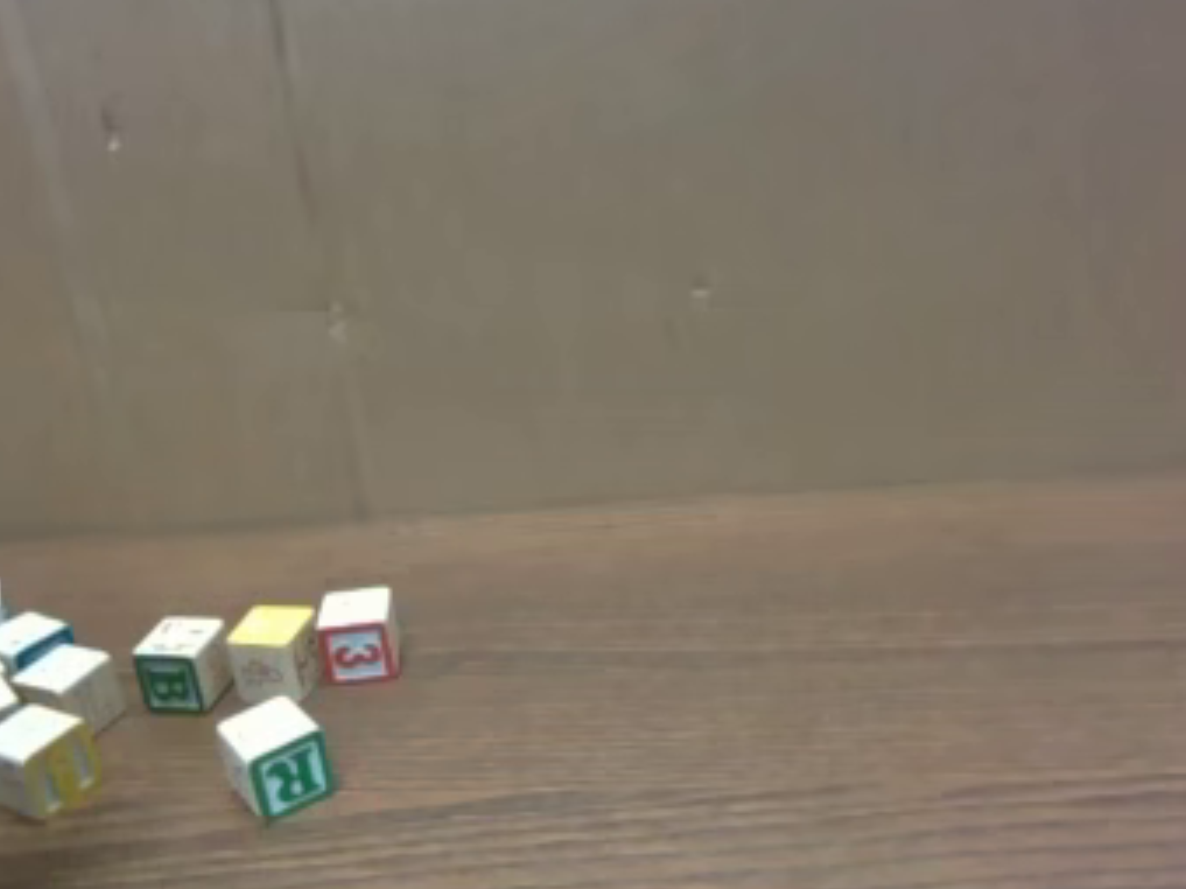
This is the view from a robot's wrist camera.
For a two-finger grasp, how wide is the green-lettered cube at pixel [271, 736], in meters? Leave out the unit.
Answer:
0.036
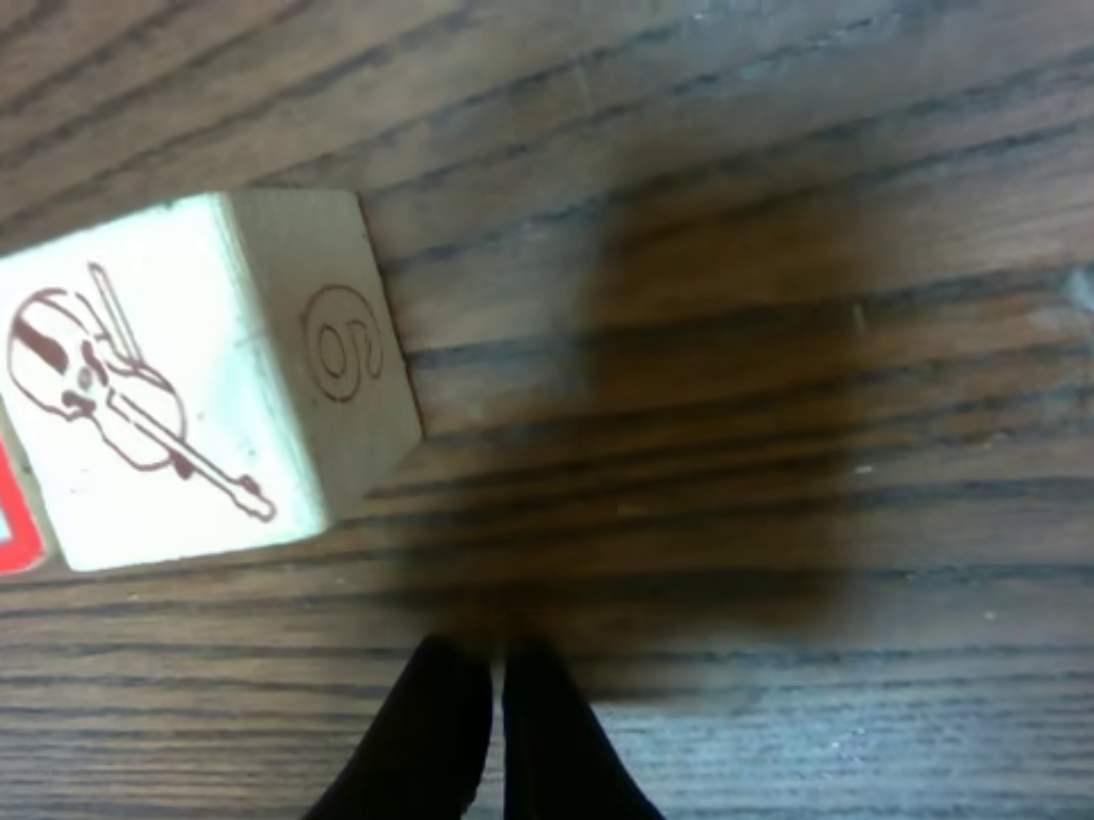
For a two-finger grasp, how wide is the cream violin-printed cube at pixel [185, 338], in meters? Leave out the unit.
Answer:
0.039
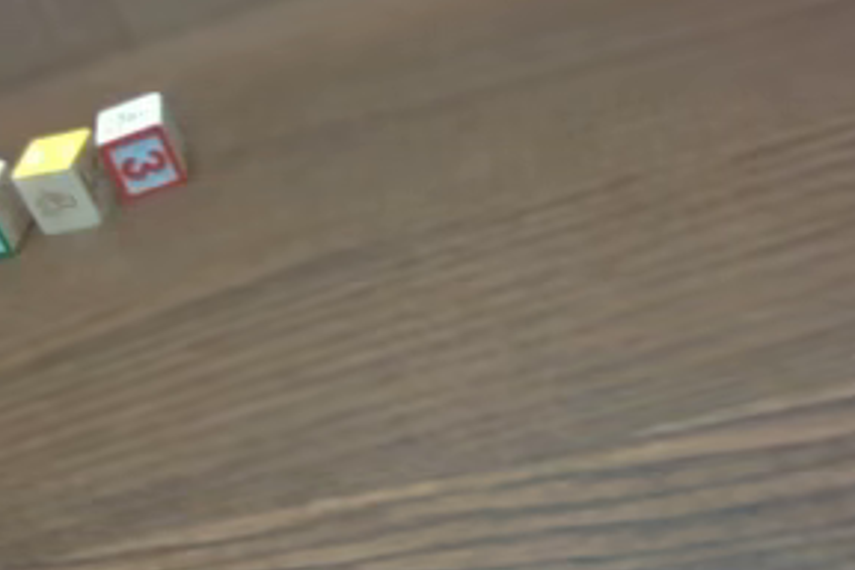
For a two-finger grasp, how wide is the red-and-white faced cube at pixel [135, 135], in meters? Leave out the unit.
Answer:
0.036
